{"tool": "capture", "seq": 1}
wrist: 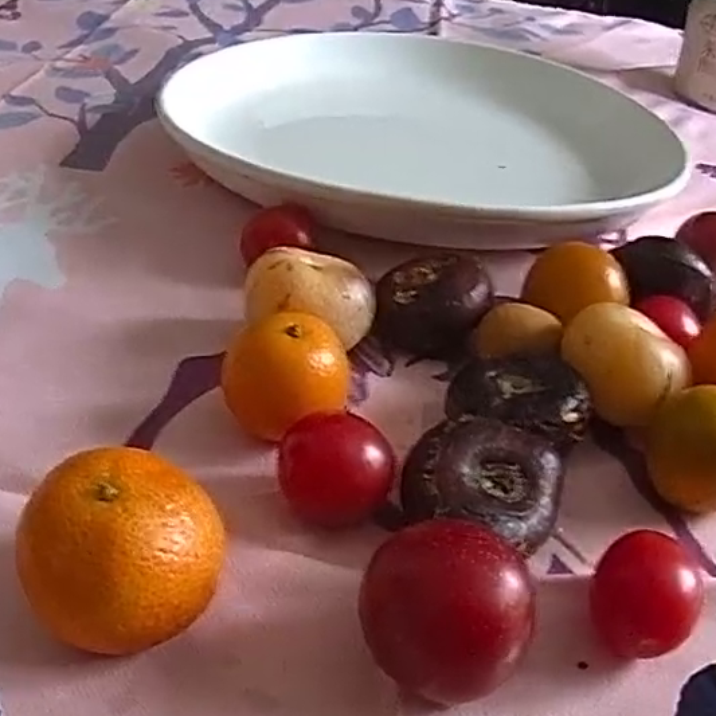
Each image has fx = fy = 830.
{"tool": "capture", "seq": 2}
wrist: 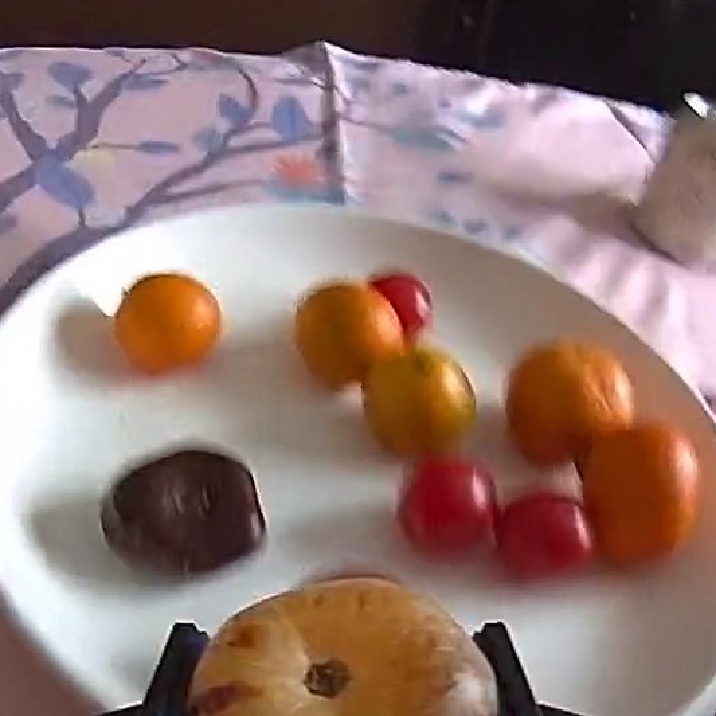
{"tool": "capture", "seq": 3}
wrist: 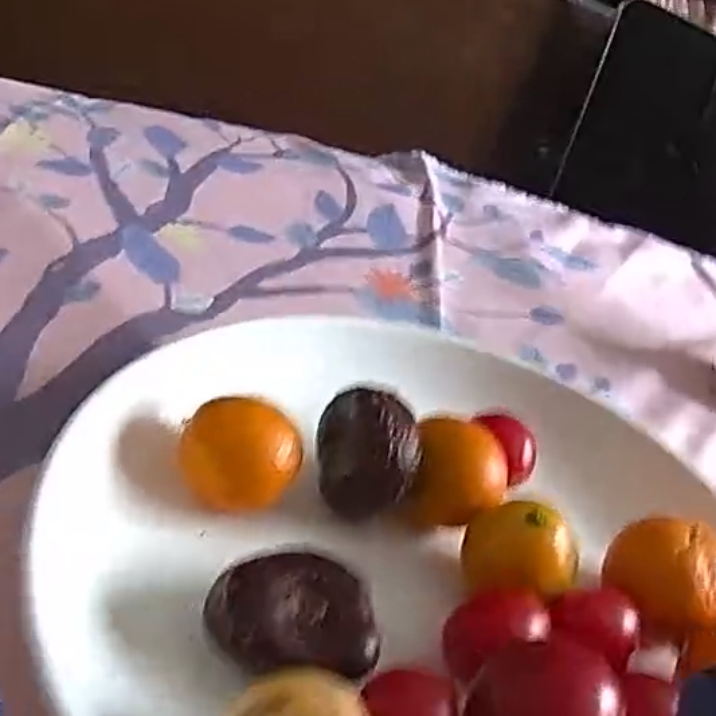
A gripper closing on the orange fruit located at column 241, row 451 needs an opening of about 0.038 m.
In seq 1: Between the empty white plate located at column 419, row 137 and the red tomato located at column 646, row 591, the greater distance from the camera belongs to the empty white plate.
